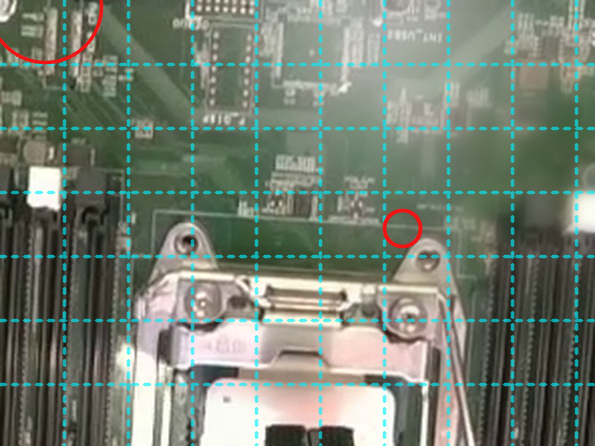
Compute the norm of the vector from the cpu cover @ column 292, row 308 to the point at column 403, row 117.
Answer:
around 5.0 cm
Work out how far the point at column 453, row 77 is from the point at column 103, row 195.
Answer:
around 8.3 cm
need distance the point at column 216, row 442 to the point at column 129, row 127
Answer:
around 7.4 cm
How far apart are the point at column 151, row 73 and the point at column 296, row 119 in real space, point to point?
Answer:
around 3.5 cm
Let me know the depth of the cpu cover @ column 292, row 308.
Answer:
around 18.2 cm
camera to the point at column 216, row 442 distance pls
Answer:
around 18.2 cm
